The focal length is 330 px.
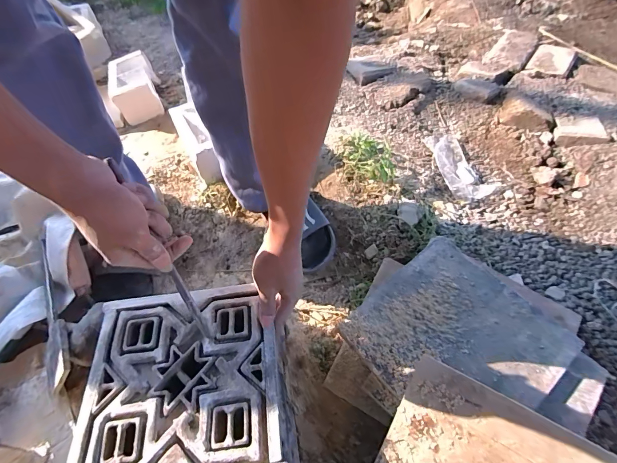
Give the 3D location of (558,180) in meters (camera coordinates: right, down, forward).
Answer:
(0.554, -0.113, 0.740)

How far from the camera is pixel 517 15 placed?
1193 mm

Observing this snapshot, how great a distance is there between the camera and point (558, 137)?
79.1cm

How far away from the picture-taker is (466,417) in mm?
390

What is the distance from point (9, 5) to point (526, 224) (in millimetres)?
828

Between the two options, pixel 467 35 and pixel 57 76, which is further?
pixel 467 35

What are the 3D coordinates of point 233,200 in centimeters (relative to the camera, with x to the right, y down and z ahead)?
(-16.1, -6.6, 71.2)

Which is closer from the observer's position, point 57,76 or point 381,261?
point 57,76

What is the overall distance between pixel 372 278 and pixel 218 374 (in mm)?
324

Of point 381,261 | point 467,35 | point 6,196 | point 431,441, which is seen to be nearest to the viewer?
point 431,441

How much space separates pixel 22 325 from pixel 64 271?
98mm

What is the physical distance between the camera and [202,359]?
1.359 feet

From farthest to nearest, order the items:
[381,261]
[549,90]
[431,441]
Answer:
[549,90] > [381,261] > [431,441]

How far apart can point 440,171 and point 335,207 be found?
0.881ft

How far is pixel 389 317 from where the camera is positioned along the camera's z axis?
0.500 meters

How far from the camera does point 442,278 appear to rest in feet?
1.740

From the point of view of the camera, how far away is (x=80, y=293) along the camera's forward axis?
1.840 ft

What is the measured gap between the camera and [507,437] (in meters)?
0.376

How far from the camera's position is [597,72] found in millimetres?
921

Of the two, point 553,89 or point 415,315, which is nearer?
point 415,315

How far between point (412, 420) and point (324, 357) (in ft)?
0.534

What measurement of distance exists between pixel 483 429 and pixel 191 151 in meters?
0.770

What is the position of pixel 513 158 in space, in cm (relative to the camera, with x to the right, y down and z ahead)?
(49.1, -17.5, 80.0)
